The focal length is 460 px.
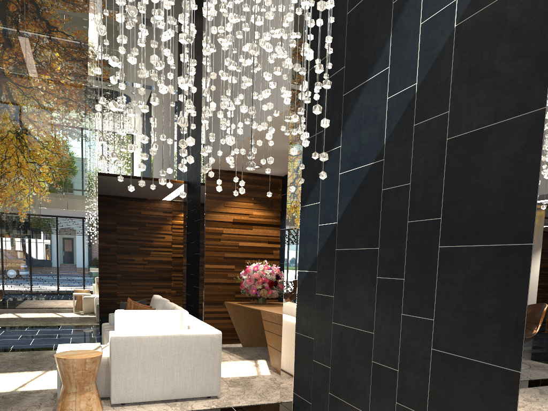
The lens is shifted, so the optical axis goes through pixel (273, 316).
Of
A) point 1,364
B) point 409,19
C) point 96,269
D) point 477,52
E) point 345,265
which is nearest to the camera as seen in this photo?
point 477,52

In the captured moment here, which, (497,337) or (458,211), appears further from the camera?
(458,211)

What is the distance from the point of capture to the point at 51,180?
6782mm

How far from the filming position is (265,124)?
282 cm

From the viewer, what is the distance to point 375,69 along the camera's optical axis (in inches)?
118

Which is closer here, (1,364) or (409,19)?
(409,19)

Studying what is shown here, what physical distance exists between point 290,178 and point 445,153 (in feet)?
6.56

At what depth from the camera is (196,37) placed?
7.64m

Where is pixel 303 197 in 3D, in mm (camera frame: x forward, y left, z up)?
(3995, -257, 1027)

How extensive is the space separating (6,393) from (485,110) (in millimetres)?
4651

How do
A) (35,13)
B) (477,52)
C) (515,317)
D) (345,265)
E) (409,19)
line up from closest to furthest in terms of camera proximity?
1. (515,317)
2. (477,52)
3. (409,19)
4. (345,265)
5. (35,13)

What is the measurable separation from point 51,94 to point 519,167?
6803mm

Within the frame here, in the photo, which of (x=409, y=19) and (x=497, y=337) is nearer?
(x=497, y=337)

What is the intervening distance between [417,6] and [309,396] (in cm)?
283

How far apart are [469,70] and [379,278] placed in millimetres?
1233

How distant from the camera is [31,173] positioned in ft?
21.9

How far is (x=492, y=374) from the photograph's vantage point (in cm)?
217

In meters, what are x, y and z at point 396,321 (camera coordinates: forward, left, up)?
(2.83, -0.75, -0.03)

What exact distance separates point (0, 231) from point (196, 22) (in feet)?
15.0

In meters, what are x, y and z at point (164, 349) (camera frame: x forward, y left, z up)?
(4.30, 1.02, -0.31)

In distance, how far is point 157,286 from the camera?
1131cm

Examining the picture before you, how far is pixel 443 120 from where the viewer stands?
2.44 meters

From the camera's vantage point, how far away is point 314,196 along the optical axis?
3.81 m
